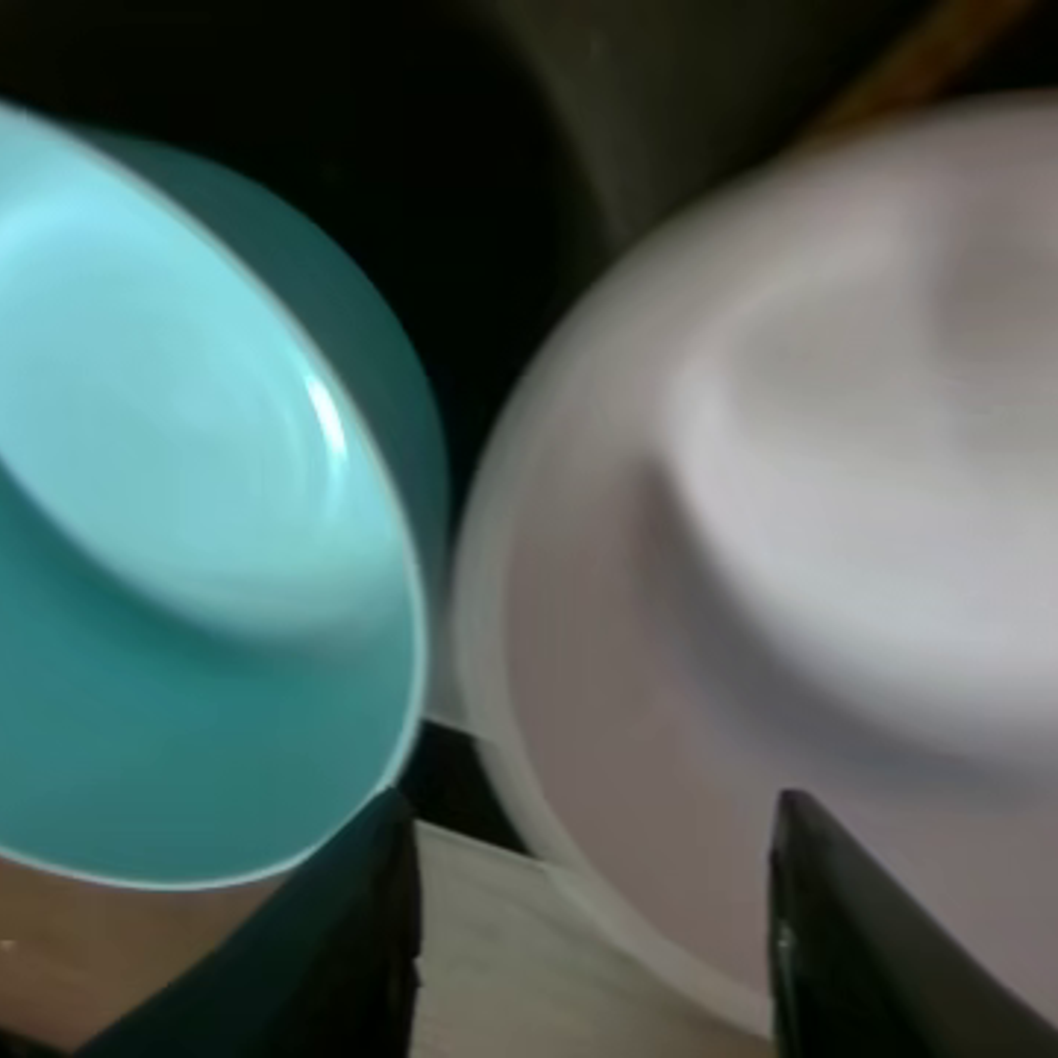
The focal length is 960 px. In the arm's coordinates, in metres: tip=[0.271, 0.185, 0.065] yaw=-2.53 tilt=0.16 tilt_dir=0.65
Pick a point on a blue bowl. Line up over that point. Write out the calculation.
Blue bowl: pixel (92, 642)
Going straight down, the gripper lands at: (653, 551)
Gap right in the image ≈ -0.104 m
Gap up in the image ≈ -0.025 m
Image right, in the arm's axes = (cos(yaw), sin(yaw)) = (cos(-2.53), sin(-2.53)) = (-0.819, -0.574)
Image up, in the arm's axes = (-sin(yaw), cos(yaw)) = (0.574, -0.819)
Move = gap right × image right + gap up × image up = -0.104 × (-0.819, -0.574) + (-0.025) × (0.574, -0.819) = (0.071, 0.080) m
New position = tip + move = (0.271, 0.185) + (0.071, 0.080) = (0.342, 0.265) m
Distance to move = √(0.071² + 0.080²) = 0.107 m
Lined up before the move (within 0.02 m)? 0.107 ≥ 0.02, so no
